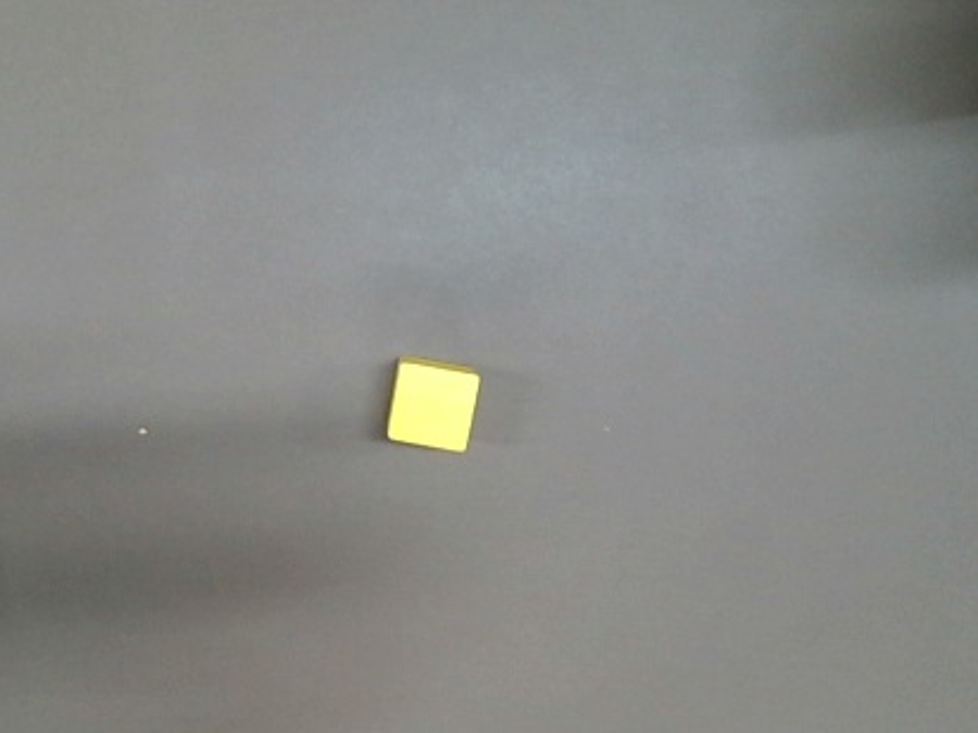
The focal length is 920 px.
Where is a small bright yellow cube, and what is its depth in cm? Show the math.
Location: (431, 415)
Edge pixels: (425, 446), (440, 362)
Size in the image = √((440 − 425)² + (446 − 362)²) = 85 px
Physical size ≈ 5.3 cm
Distance = focal length × physical size ÷ size in the image = 920 × 5.3 ÷ 85 = 57.4 cm
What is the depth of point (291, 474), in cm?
62.9
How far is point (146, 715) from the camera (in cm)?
66.3
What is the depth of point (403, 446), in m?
0.624
